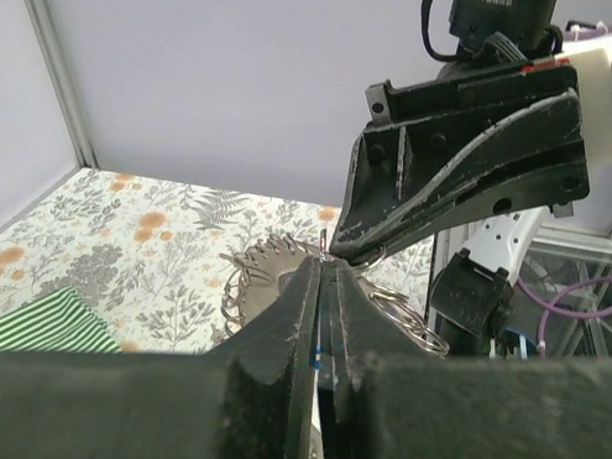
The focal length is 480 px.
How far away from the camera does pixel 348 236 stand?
18.6 cm

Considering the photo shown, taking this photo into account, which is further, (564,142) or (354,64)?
(354,64)

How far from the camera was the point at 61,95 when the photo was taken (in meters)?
0.926

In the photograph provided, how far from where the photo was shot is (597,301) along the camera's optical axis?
2.290ft

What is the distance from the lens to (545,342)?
629 millimetres

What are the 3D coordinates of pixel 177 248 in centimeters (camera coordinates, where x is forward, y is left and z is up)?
(78.8, 20.7, -2.9)

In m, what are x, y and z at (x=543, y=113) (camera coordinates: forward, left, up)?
(0.193, -0.099, 0.049)

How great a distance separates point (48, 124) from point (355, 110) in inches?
22.98

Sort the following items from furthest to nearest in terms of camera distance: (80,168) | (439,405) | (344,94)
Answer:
(80,168) > (344,94) > (439,405)

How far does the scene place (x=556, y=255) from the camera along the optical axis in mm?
784

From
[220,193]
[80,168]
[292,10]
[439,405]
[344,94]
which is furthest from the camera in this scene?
[80,168]

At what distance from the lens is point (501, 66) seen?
219 mm

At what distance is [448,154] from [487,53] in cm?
9.0

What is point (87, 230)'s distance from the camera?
0.827 metres

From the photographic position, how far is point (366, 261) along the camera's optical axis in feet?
0.614

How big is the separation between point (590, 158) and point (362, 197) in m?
0.108

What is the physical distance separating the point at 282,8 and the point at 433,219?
2.076 feet

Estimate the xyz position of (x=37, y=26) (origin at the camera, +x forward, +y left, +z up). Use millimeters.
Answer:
(844, 470, 356)

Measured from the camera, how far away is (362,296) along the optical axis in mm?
108

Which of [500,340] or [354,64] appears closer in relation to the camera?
[500,340]

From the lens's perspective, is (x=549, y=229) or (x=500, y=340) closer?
(x=500, y=340)

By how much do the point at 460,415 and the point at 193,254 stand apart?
767 millimetres

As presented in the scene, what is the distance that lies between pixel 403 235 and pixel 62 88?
92.1 cm
